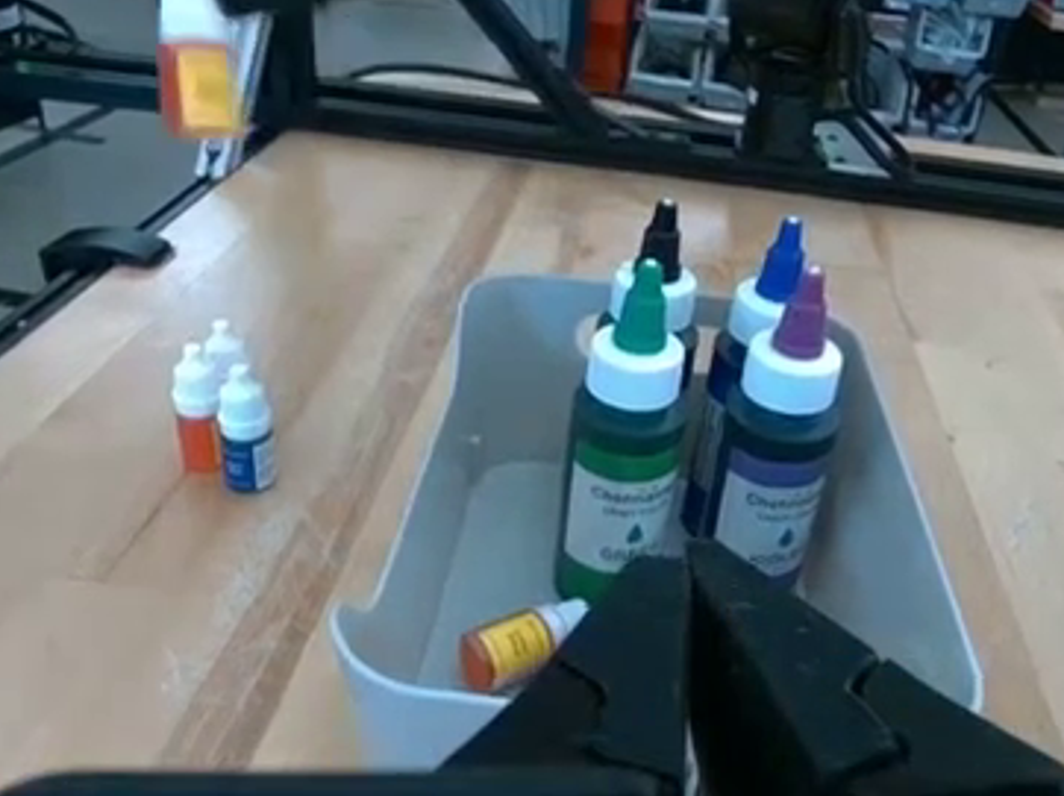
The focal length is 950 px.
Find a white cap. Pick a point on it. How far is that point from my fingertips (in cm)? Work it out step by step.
Where the fingertips would meet: pixel (681, 573), depth ≈ 10.9 cm
White cap: pixel (633, 380), depth ≈ 26.6 cm
Forward = object depth − fingertip depth = 26.6 − 10.9 = 15.7 cm
Right of the fingertips ≈ 0.2 cm
Down from the fingertips ≈ -2.7 cm
Distance = √(forward² + right² + down²) = √(15.7² + 0.2² + (-2.7)²) = 15.9 cm
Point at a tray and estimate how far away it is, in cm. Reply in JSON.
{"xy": [471, 556], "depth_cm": 33.3}
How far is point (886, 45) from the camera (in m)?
2.166
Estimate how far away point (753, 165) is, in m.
0.681
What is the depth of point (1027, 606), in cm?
34.4
